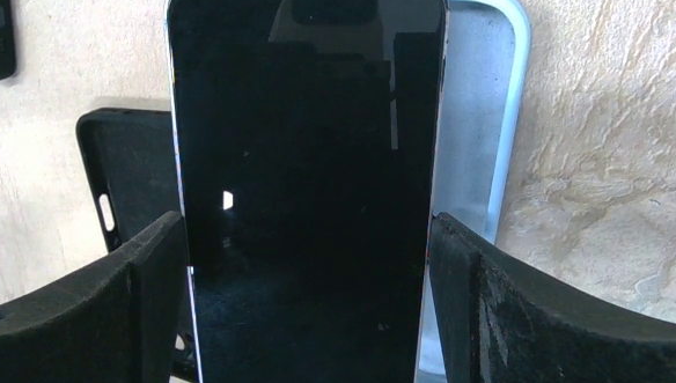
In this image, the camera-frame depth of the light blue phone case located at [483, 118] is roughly 14.7 centimetres.
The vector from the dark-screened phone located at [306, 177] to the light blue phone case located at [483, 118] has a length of 5.5 centimetres.
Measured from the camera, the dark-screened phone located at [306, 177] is 13.7 centimetres away.
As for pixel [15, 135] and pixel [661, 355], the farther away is pixel [15, 135].
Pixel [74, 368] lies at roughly 7.5 centimetres from the camera.
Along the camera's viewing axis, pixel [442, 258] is 13.4 centimetres out.
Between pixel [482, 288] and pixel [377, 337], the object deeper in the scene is pixel [377, 337].
